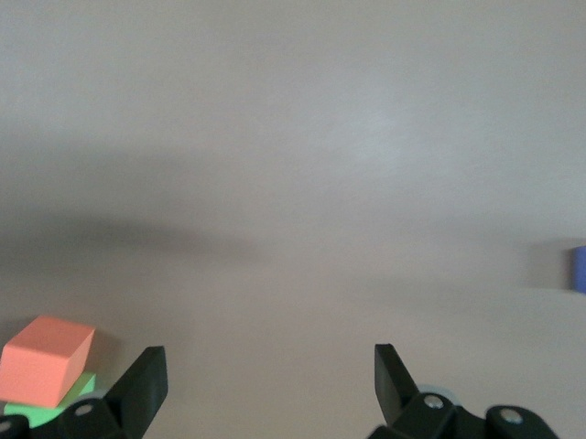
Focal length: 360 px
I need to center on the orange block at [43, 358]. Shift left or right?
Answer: Left
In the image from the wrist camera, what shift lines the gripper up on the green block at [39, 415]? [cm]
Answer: Left 25.2 cm / down 16.5 cm
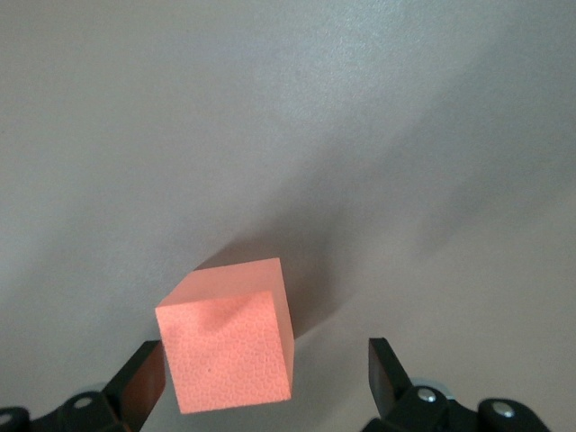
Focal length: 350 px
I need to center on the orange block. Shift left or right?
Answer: Left
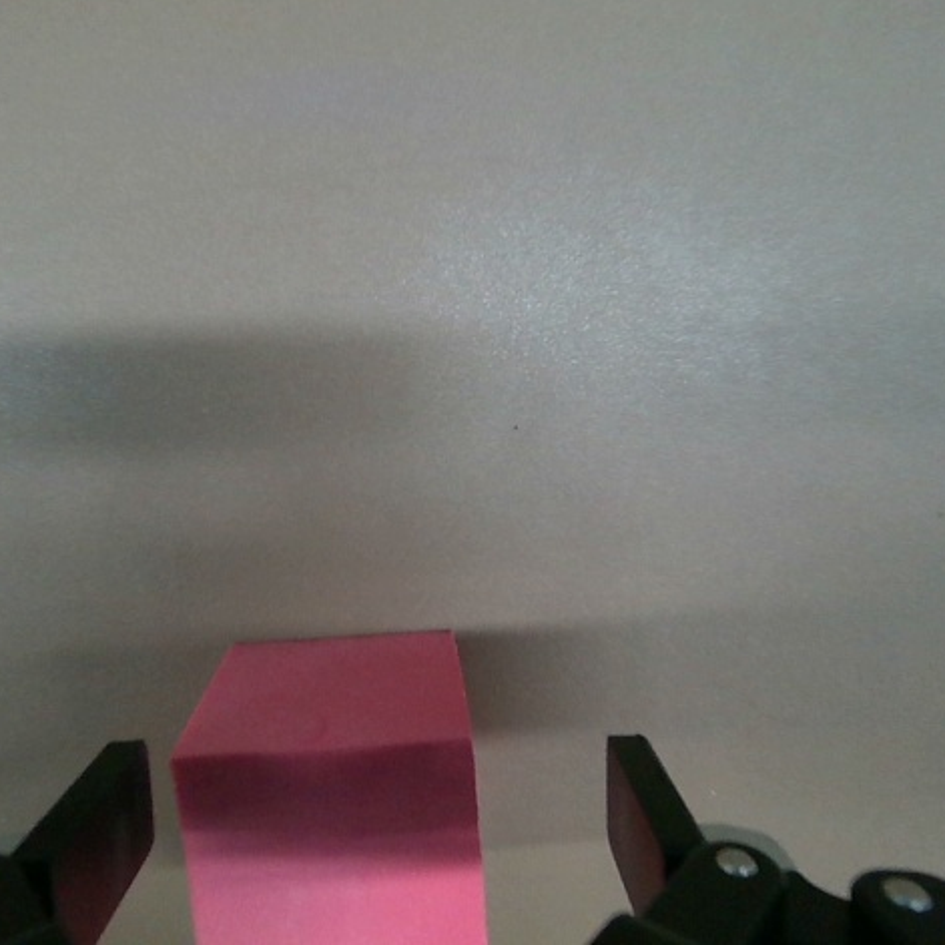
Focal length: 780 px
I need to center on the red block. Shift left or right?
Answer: Left
